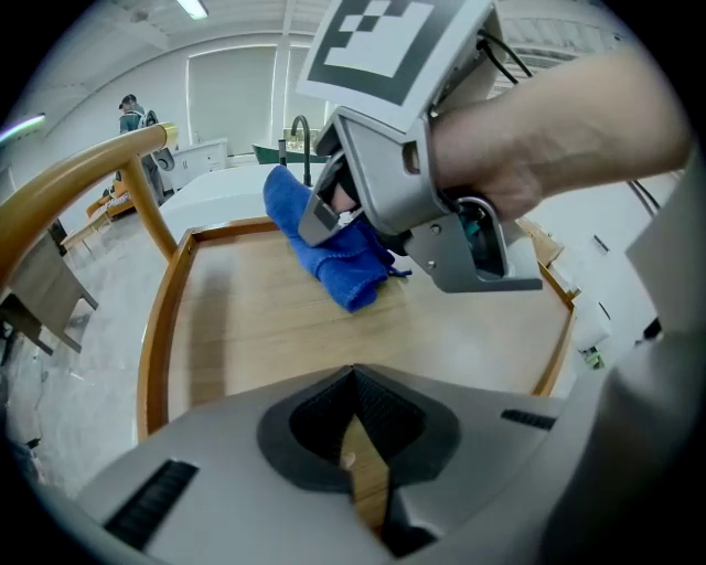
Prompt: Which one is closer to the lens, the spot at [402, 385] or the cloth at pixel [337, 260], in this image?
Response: The spot at [402, 385]

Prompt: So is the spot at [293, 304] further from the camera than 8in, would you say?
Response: No

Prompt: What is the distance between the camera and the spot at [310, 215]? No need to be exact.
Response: Approximately 13cm

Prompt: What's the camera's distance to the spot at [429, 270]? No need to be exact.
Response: Approximately 11cm

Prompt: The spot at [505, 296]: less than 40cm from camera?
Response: Yes

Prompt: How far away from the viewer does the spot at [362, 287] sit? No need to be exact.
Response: Approximately 14cm

